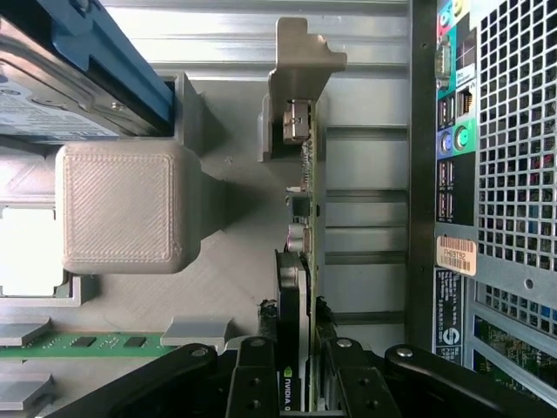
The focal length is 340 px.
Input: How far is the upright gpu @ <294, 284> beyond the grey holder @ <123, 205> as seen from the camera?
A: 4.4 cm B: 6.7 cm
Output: B
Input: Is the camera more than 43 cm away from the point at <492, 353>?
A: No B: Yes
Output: A
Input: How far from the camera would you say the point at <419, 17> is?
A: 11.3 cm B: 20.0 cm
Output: B
